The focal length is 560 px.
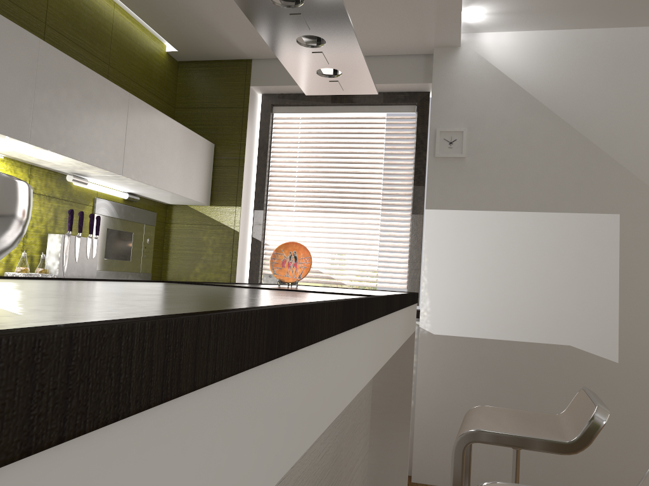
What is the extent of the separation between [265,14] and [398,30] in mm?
1752

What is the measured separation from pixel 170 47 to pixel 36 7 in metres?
1.23

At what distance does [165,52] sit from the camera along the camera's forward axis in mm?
3860

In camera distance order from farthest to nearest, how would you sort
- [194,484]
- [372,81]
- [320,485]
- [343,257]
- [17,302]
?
[343,257] → [372,81] → [320,485] → [17,302] → [194,484]

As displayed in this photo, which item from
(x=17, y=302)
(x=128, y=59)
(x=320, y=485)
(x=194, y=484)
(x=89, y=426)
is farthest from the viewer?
(x=128, y=59)

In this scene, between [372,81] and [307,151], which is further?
[307,151]

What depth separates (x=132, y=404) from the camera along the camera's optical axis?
32 centimetres

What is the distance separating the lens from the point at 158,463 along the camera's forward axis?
0.36 metres

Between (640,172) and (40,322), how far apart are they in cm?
352

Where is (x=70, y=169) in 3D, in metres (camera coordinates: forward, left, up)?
(2.78, 1.25, 0.36)

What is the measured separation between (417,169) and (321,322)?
3.11 metres

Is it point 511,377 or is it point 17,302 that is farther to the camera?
point 511,377

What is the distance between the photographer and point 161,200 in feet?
12.3

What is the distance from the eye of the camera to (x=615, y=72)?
3276 mm

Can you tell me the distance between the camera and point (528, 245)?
10.9ft

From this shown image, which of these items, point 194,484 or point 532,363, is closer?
point 194,484

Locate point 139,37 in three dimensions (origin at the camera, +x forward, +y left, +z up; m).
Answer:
(3.53, 1.17, 1.29)

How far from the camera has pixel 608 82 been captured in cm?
328

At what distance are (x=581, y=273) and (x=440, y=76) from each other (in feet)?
4.78

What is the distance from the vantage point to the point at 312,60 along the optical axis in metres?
2.11

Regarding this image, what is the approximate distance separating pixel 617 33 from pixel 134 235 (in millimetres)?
3163

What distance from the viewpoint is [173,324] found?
360 mm

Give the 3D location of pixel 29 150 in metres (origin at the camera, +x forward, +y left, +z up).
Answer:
(2.37, 1.24, 0.39)
